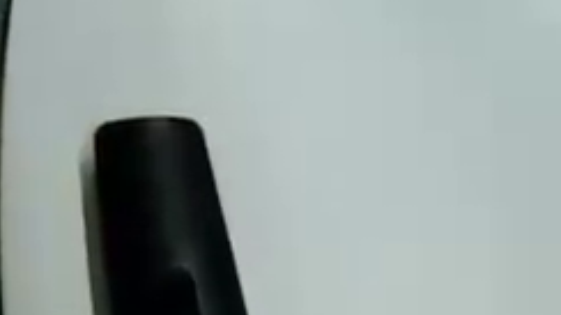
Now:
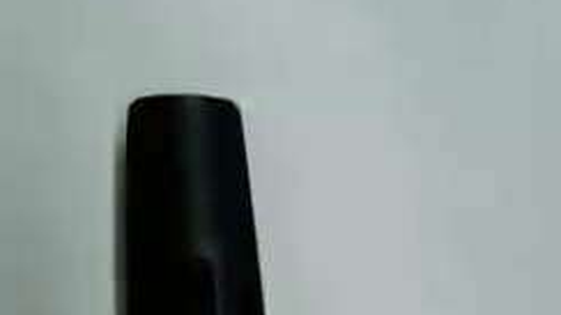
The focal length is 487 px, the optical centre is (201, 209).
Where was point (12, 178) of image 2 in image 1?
[447, 145]
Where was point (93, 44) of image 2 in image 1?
[443, 47]
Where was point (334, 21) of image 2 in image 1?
out of view
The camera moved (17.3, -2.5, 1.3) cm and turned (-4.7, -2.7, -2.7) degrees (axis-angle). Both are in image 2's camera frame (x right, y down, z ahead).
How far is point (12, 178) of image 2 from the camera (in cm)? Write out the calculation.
Match in image 1: (447, 145)
Lens distortion: too large to triangulate
Estimated depth ~ 15.7 cm
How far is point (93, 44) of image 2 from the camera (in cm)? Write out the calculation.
Match in image 1: (443, 47)
Lens distortion: too large to triangulate
Estimated depth ~ 18.0 cm
